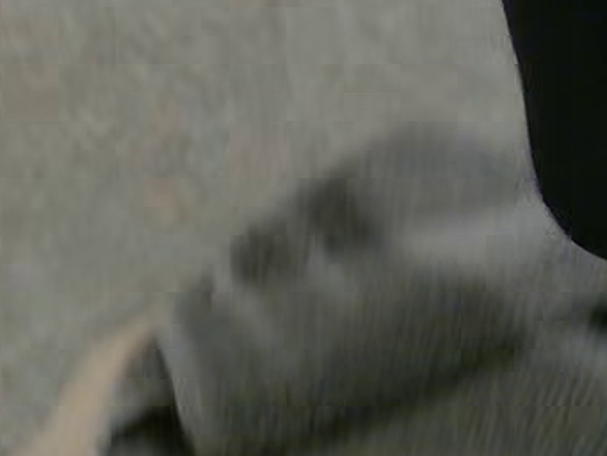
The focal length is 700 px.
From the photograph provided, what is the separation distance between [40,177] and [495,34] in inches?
14.34

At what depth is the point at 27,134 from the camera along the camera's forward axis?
470 mm

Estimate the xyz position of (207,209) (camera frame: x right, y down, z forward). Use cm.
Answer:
(-7.2, -1.4, 51.4)

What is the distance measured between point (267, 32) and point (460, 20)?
15.4cm

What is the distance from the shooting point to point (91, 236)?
0.49 metres

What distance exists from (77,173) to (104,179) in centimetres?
1.9

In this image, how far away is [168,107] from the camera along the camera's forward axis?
493 mm

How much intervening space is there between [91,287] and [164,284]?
0.173ft

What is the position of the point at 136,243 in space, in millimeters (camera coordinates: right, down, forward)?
(-122, 11, 503)

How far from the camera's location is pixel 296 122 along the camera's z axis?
0.52m

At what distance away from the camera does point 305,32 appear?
20.16 inches

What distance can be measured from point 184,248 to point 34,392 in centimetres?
14.9

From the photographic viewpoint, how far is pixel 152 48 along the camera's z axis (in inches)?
19.03

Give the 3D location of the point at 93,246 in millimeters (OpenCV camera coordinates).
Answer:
(-152, 14, 495)

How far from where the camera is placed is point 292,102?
518mm

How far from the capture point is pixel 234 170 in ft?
1.69

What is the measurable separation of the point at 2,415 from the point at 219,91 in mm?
282

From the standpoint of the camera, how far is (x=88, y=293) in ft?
1.64
